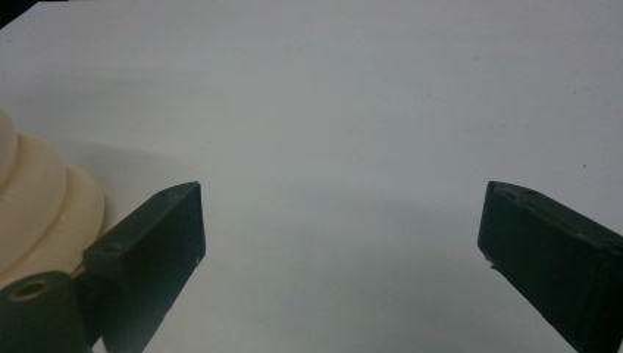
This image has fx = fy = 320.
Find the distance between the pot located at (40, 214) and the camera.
171 millimeters.
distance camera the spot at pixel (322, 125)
228 millimeters.
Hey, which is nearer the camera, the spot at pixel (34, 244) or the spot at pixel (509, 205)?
The spot at pixel (509, 205).
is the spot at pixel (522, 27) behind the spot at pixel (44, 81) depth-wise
no
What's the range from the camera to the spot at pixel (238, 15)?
Close to 363 millimeters.
